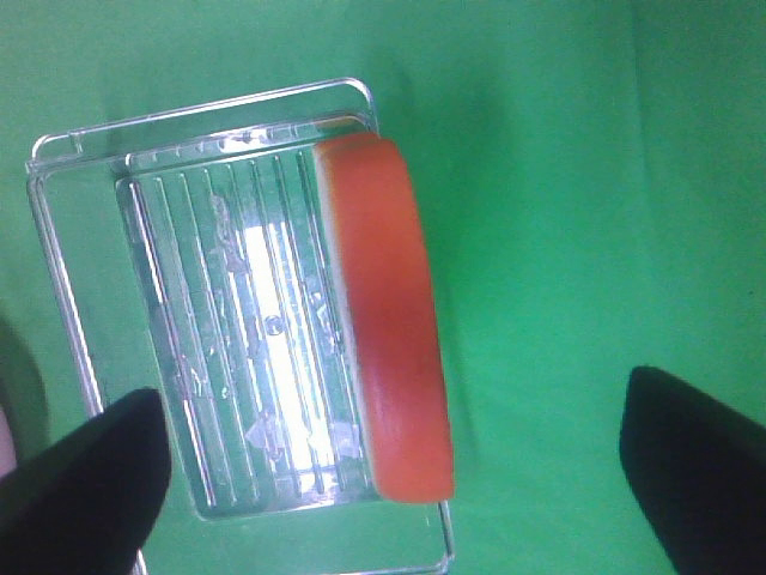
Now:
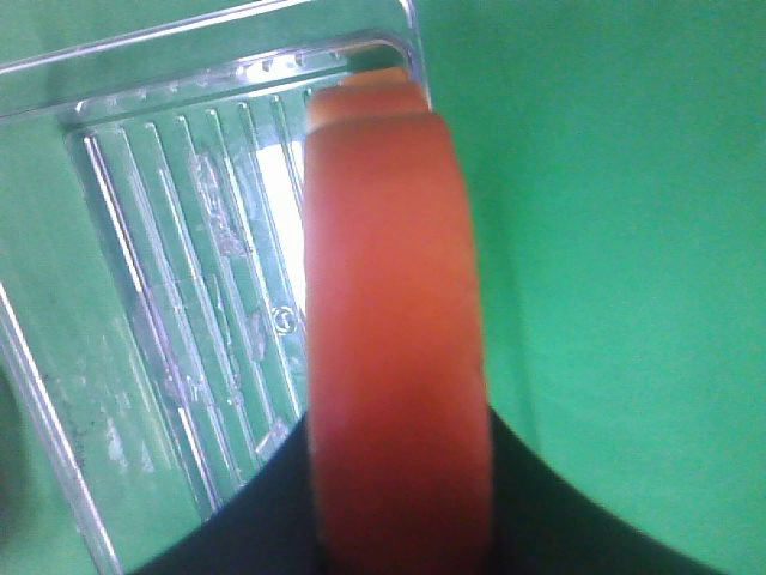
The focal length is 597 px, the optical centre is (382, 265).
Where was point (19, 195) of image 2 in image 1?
[73, 226]
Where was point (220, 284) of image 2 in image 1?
[225, 296]
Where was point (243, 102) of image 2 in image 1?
[252, 160]
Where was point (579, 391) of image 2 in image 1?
[501, 381]
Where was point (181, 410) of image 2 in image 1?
[185, 402]
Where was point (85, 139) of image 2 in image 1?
[130, 185]
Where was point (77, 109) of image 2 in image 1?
[125, 160]
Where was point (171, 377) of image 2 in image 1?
[180, 374]
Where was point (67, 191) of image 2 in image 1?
[112, 223]
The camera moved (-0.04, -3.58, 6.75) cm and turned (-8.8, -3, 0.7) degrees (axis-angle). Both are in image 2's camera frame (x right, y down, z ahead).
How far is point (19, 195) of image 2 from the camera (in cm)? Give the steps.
Match in image 1: (73, 226)
Lens distortion: small
Corrected for the turn = (73, 226) rotated by (8.8, 3, -0.7) degrees = (105, 138)
Disparity in x = 105 − 19 = 86 px
Pixels from centre = 105 − 382 = -277 px
Depth = (focal length × move right − pixels from centre × move ahead) ÷ disparity = (597 × (-0.04) − (-277) × 6.75) ÷ 86 = (-23.88 − (-1869.75)) ÷ 86 = 1845.87 ÷ 86 = 21.5 cm
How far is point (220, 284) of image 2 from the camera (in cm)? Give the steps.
Match in image 1: (225, 296)
Lens distortion: small
Corrected for the turn = (225, 296) rotated by (8.8, 3, -0.7) degrees = (257, 206)
Disparity in y = 206 − 284 = -78 px
Pixels from centre = 206 − 265 = -59 px
Depth = (focal length × move down − pixels from centre × move ahead) ÷ disparity = (597 × (-3.58) − (-59) × 6.75) ÷ (-78) = (-2137.26 − (-398.25)) ÷ (-78) = -1739.01 ÷ (-78) = 22.3 cm
